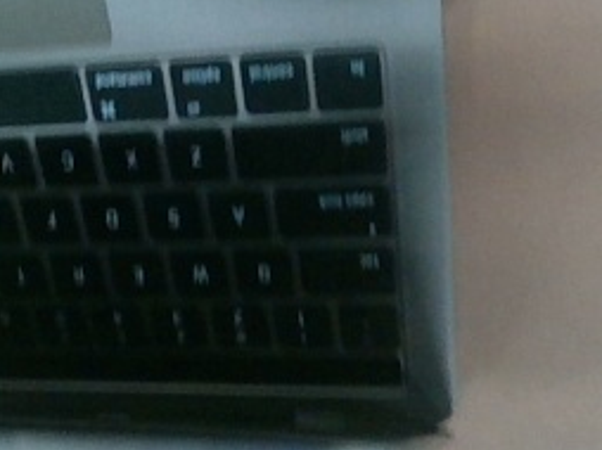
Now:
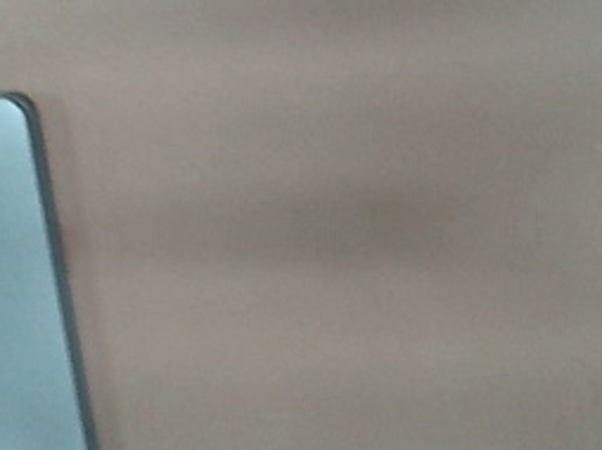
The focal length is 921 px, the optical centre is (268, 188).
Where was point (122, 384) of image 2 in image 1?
[521, 204]
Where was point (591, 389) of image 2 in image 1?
out of view
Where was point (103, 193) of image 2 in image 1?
out of view
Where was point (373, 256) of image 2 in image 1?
out of view
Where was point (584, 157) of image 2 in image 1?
out of view
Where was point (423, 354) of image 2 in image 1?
out of view
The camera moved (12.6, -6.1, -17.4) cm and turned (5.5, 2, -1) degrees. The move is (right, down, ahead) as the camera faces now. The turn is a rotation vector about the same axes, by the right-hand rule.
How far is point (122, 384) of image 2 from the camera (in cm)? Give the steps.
Match in image 1: (521, 204)
Lens distortion: small
Without the rotation = (521, 204) rotated by (-5.5, -2, 1) degrees = (487, 296)
Disparity in x = 487 − 122 = 365 px
Pixels from centre = 487 − 268 = 219 px
Depth = (focal length × move right − pixels from centre × move ahead) / disparity = (921 × 12.6 − 219 × (-17.4)) / 365 = (11604.6 − (-3810.6)) / 365 = 15415.2 / 365 = 42.2 cm
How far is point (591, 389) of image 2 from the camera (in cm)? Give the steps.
Match in image 1: out of view, so can't triangulate
Depth ≈ 38.6 cm
